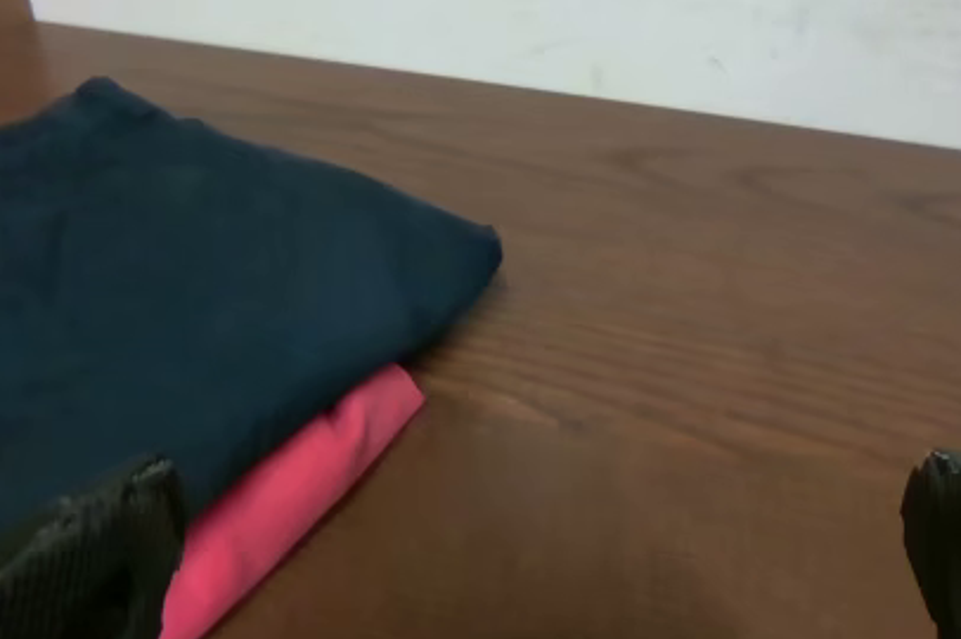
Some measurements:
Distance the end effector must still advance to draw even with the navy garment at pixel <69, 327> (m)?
About 0.139 m.

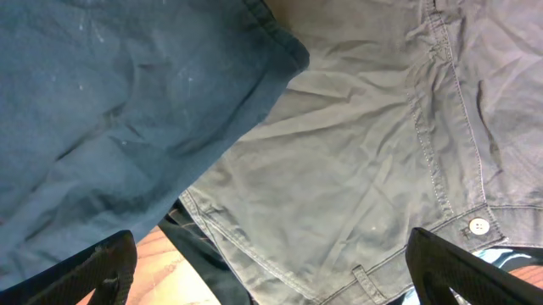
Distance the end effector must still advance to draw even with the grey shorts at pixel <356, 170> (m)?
About 0.157 m.

